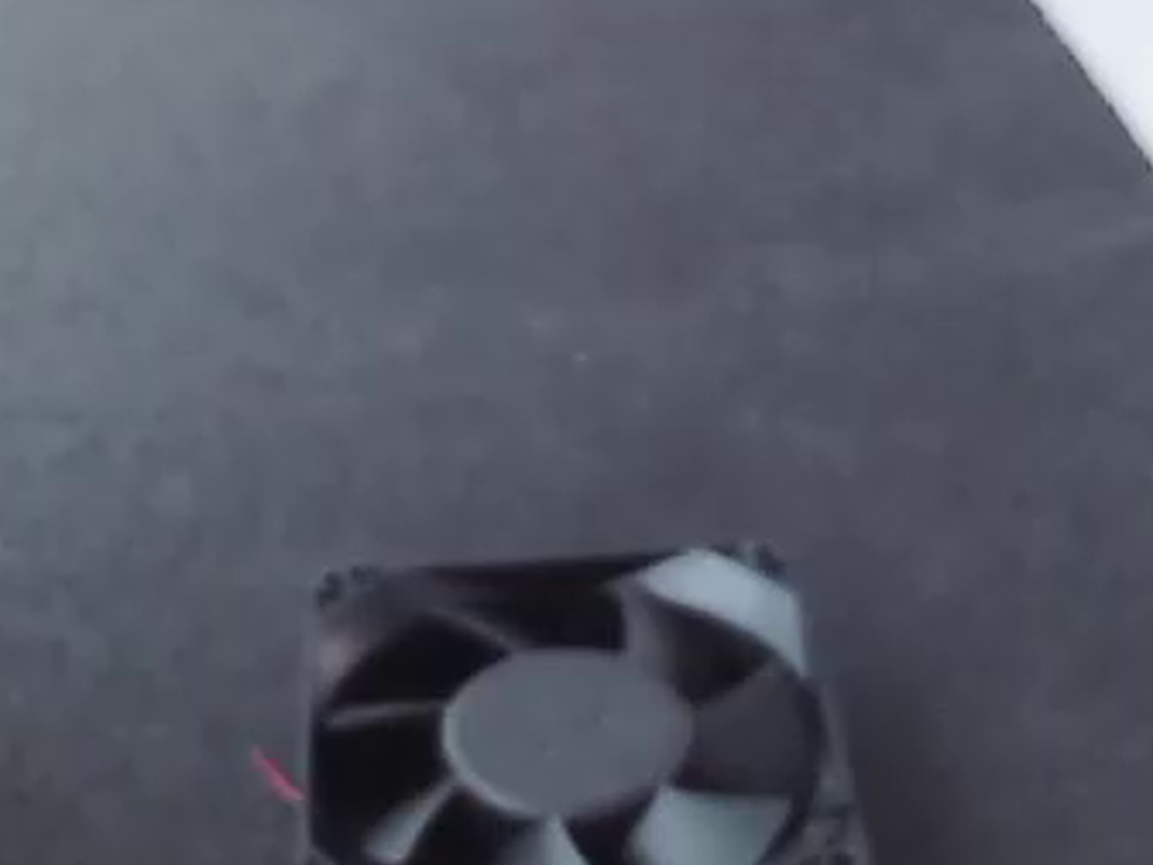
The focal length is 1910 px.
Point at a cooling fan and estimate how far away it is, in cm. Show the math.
Location: (581, 804)
Endpoints: (308, 803), (846, 771)
Span in pixels = sqrt((846 - 308)^2 + (803 - 771)^2) = 539 px
Actual span ≈ 9.1 cm
Depth = focal length * actual span / span in pixels = 1910 * 9.1 / 539 = 32.2 cm
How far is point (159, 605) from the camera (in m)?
0.401
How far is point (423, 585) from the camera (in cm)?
35.8
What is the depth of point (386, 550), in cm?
41.7
